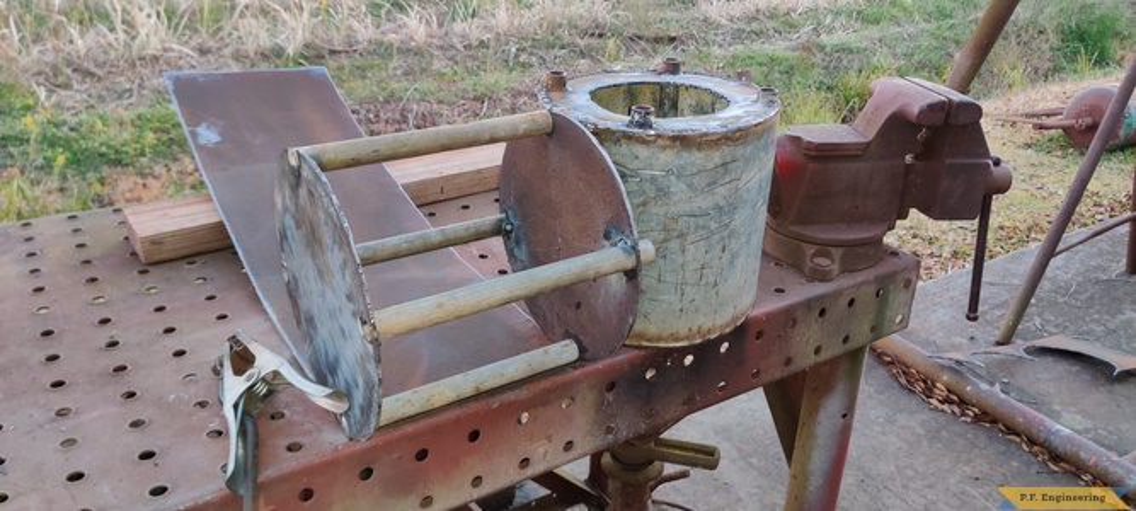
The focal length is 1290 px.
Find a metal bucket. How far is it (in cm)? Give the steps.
Position in the image: (683, 186)
Opposite edges: (656, 74), (721, 333)
Size in pixels = √((721 - 656)² + (333 - 74)²) = 267 px
Physical size ≈ 29.9 cm
Depth = focal length · physical size / size in pixels = 1290 · 29.9 / 267 = 144.5 cm
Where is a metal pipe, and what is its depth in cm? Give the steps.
Position in the image: (508, 288)
Opposite edges: (375, 322), (651, 251)
Size in pixels = √((651 - 375)² + (322 - 251)²) = 285 px
Physical size ≈ 28.2 cm
Depth = focal length · physical size / size in pixels = 1290 · 28.2 / 285 = 127.6 cm
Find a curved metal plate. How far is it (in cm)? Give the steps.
Position in the image: (327, 293)
Opposite edges: (297, 154), (365, 436)
Size in pixels = √((365 - 297)² + (436 - 154)²) = 290 px
Physical size ≈ 28.9 cm
Depth = focal length · physical size / size in pixels = 1290 · 28.9 / 290 = 128.6 cm
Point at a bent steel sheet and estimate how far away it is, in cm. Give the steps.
Position in the image: (365, 195)
Opposite edges: (188, 75), (481, 365)
Size in pixels = √((481 - 188)² + (365 - 75)²) = 412 px
Physical size ≈ 55.6 cm
Depth = focal length · physical size / size in pixels = 1290 · 55.6 / 412 = 174.1 cm
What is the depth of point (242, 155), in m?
1.770
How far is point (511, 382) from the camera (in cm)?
138.2
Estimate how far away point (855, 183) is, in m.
1.703
